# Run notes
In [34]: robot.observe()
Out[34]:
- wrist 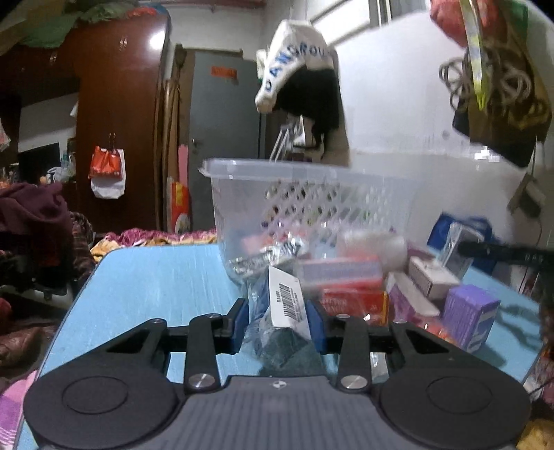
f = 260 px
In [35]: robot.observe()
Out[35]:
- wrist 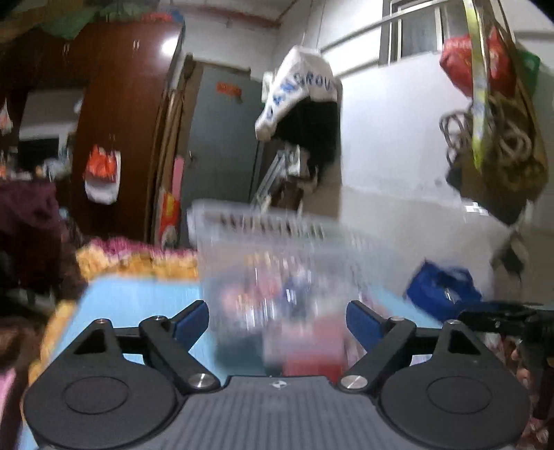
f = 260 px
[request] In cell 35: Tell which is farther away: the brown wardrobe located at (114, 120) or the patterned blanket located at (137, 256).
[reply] the brown wardrobe
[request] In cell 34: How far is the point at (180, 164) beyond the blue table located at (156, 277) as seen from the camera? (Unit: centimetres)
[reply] around 217 cm
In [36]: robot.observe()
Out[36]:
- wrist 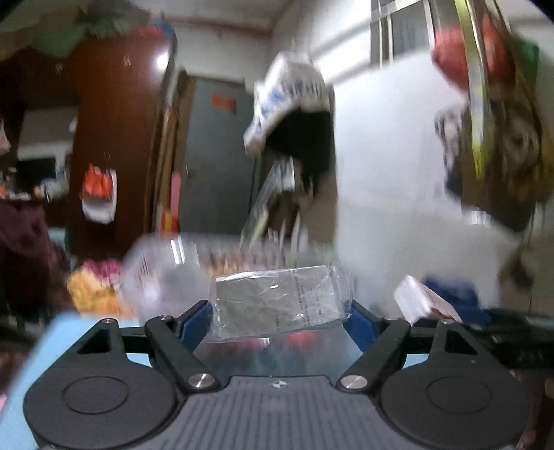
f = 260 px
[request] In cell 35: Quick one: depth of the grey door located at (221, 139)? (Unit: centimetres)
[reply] around 249 cm
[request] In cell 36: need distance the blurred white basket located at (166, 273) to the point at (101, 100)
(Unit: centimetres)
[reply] around 245 cm
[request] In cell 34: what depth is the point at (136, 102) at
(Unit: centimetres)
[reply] around 177 cm
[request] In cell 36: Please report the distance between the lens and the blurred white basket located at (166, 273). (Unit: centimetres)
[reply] around 22 cm
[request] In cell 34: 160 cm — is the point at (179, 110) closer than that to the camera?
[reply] no
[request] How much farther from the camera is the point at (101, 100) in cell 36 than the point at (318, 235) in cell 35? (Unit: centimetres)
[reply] 118 cm
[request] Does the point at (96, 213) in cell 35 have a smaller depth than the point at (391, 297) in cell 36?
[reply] no
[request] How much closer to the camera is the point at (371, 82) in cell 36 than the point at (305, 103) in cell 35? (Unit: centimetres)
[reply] 21 cm
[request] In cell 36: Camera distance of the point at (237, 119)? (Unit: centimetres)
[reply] around 247 cm
